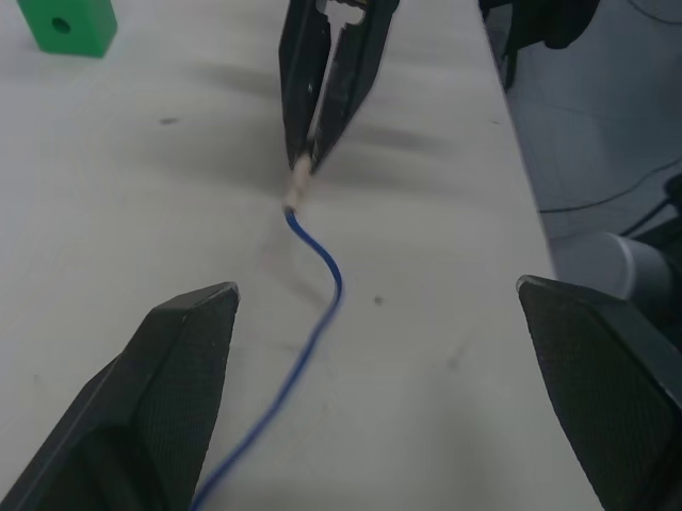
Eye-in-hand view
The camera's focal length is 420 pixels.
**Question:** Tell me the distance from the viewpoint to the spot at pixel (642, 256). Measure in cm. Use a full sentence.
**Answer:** Looking through the camera, the spot at pixel (642, 256) is about 32.5 cm away.

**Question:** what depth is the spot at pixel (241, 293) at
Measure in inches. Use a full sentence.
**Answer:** The spot at pixel (241, 293) appears at a camera distance of 5.5 in.

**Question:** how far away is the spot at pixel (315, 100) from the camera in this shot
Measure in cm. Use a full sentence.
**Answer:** Relative to the camera, the spot at pixel (315, 100) sits at a depth of 14.5 cm.

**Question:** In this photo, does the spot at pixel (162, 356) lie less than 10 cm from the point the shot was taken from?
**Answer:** Yes.

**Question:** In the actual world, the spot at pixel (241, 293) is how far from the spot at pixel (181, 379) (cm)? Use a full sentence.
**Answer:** The distance of the spot at pixel (241, 293) from the spot at pixel (181, 379) is about 7.2 cm.

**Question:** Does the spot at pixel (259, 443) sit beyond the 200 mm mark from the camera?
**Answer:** No.

